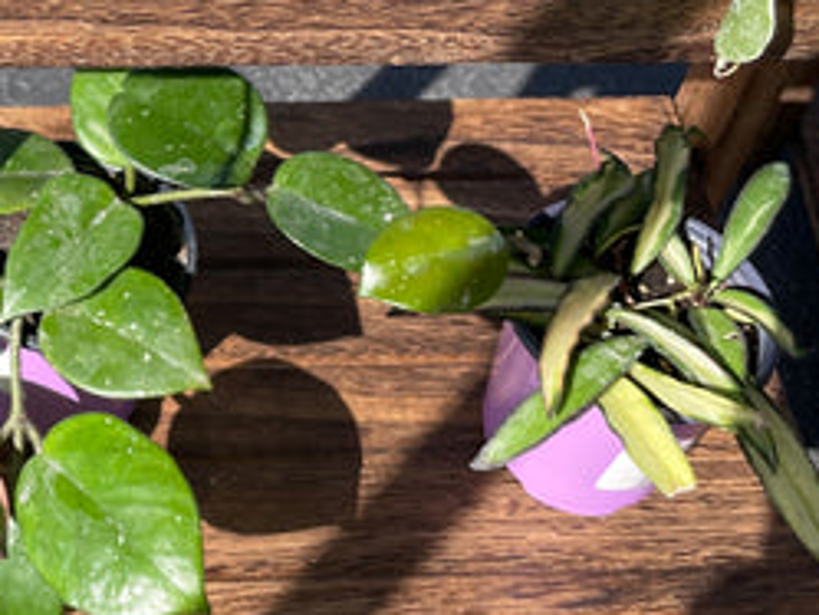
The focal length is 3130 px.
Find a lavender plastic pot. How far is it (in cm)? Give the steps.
Location: (587, 439)
Endpoints: (514, 475), (764, 294)
Apparent size = √((764 − 514)² + (475 − 294)²) = 309 px
True size ≈ 9.7 cm
Distance from the camera = focal length × true size ÷ apparent size = 3130 × 9.7 ÷ 309 = 98.3 cm
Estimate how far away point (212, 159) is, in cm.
85.8
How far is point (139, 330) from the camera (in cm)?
85.7
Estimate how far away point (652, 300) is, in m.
0.944
